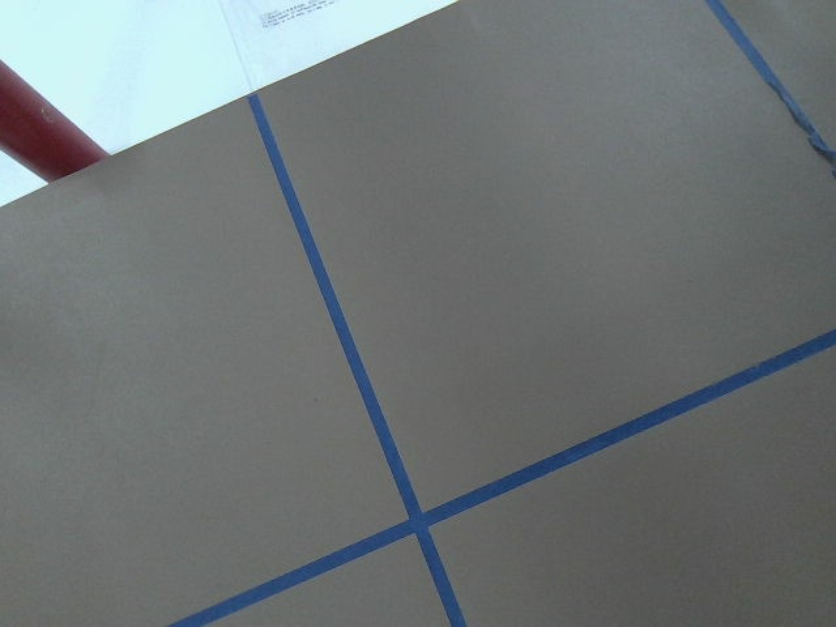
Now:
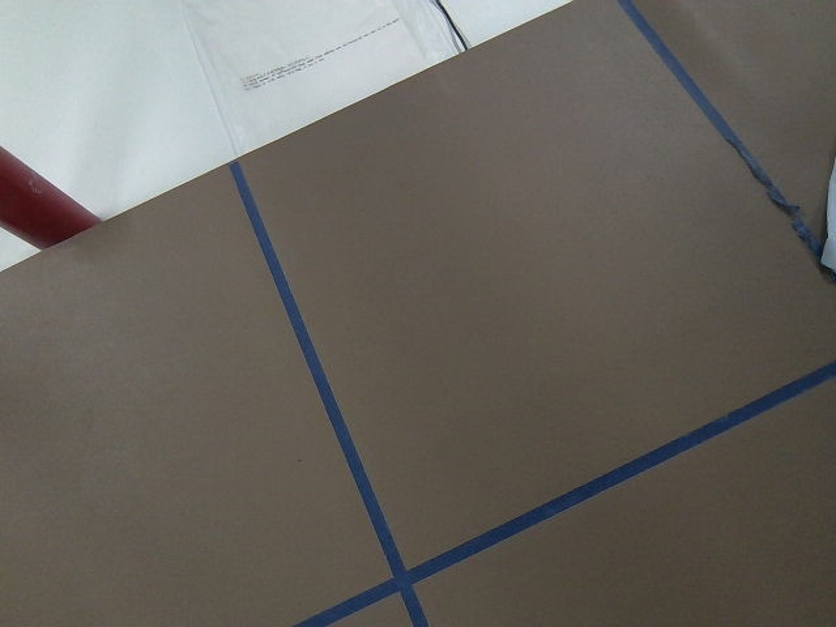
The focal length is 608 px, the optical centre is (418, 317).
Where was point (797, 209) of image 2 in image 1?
out of view
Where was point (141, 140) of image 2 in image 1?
[154, 76]
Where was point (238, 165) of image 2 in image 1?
[257, 97]
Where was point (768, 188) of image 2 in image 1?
[810, 134]
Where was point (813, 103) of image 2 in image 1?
out of view
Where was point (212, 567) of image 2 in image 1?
[224, 504]
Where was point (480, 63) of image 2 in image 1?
out of view
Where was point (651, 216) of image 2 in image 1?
[686, 159]
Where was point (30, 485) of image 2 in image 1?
[39, 418]
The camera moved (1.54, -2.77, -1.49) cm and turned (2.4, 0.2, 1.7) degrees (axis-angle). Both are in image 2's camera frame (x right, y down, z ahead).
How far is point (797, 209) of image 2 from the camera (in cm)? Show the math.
In image 1: out of view, so can't triangulate
Depth ≈ 49.3 cm
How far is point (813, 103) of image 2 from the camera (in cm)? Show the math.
In image 1: out of view, so can't triangulate
Depth ≈ 52.0 cm
